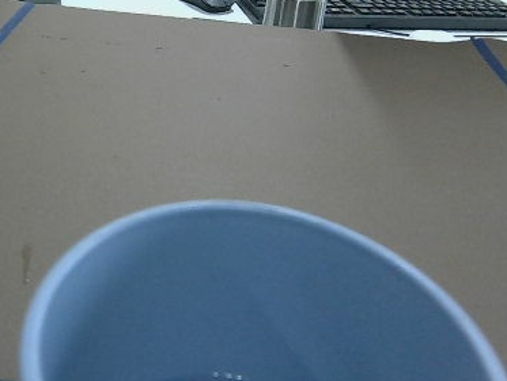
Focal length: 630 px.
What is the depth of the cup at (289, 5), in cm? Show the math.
Actual span ≈ 5.3 cm
Edges: (266, 3), (323, 8)
Span in pixels = √((323 − 266)² + (8 − 3)²) = 57 px
Distance from the camera = focal length × actual span ÷ span in pixels = 630 × 5.3 ÷ 57 = 58.6 cm
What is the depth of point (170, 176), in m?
0.338
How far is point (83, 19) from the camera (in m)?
0.546
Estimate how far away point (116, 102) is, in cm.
41.1
